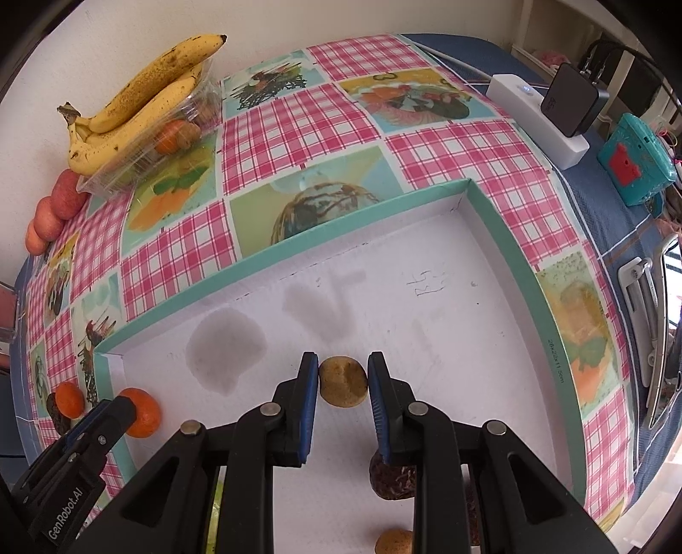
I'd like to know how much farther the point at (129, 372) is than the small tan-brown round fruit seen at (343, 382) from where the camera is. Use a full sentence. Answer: Behind the small tan-brown round fruit seen at (343, 382), at a greater camera distance, sits the point at (129, 372), by 38 mm.
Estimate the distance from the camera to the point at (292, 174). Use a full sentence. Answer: In this image, the depth of the point at (292, 174) is roughly 168 mm.
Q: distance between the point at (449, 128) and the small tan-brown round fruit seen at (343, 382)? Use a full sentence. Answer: A straight line from the point at (449, 128) to the small tan-brown round fruit seen at (343, 382) would be 194 mm long.
